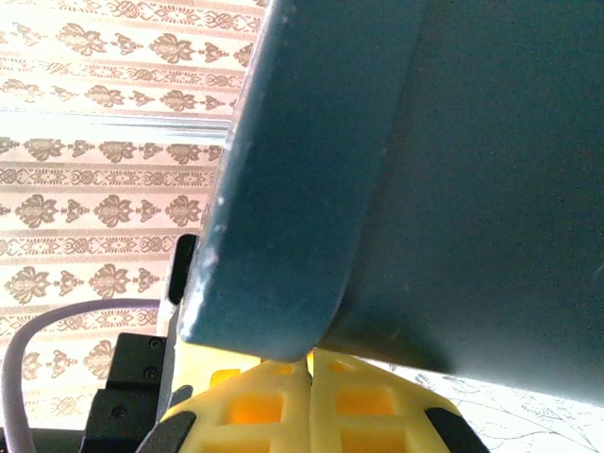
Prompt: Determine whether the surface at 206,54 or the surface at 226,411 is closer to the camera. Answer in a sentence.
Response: It looks like the surface at 226,411 is nearer.

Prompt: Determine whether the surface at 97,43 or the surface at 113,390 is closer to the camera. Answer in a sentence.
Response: It looks like the surface at 113,390 is nearer.

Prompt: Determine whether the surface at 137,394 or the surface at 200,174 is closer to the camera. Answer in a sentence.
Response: It looks like the surface at 137,394 is nearer.

